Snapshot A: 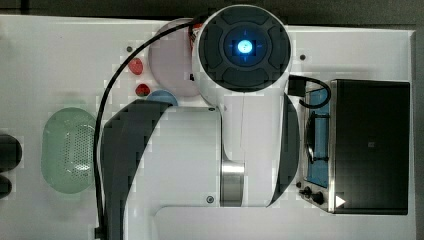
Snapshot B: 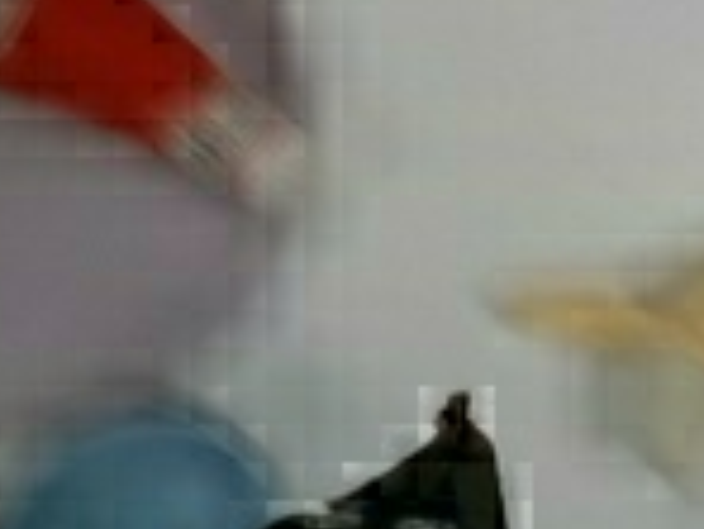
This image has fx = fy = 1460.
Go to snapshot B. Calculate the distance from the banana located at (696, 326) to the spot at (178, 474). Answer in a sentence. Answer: The Euclidean distance from the banana located at (696, 326) to the spot at (178, 474) measures 21.0 centimetres.
